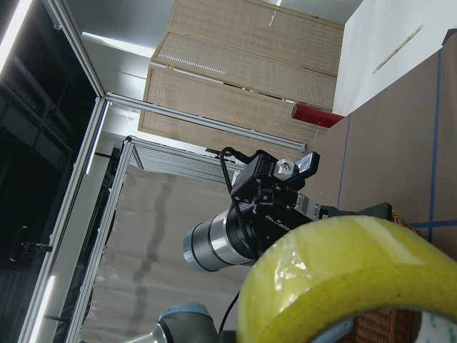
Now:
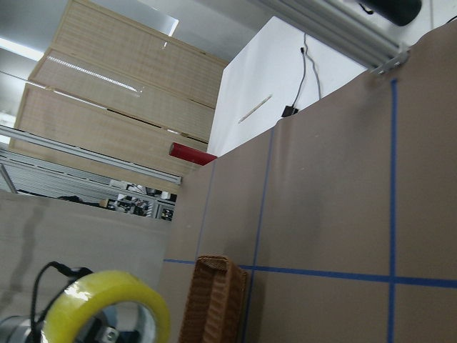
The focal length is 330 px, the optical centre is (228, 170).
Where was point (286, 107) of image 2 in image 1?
[449, 31]
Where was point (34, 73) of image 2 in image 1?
[155, 54]
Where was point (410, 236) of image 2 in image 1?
out of view
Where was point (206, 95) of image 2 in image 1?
[321, 62]
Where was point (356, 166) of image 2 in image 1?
out of view
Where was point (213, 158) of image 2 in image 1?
[341, 118]
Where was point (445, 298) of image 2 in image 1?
out of view
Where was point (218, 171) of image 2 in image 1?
[357, 124]
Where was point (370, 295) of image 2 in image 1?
out of view
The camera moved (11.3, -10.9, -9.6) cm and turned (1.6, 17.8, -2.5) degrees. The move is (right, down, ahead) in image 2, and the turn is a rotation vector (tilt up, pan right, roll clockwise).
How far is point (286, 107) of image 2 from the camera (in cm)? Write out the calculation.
In image 1: (449, 31)
Lens distortion: small
Without the rotation = (449, 31) rotated by (-1.6, -17.8, 2.5) degrees = (326, 66)
Disparity in y = 66 - 107 = -41 px
Pixels from centre = 66 - 170 = -104 px
Depth = (focal length * move down - pixels from centre * move ahead) / disparity = (330 * (-10.9) - (-104) * (-9.6)) / (-41) = (-3597 - 998.4) / (-41) = -4595.4 / (-41) = 112.1 cm
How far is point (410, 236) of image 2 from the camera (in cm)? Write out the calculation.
In image 1: out of view, so can't triangulate
Depth ≈ 48.9 cm
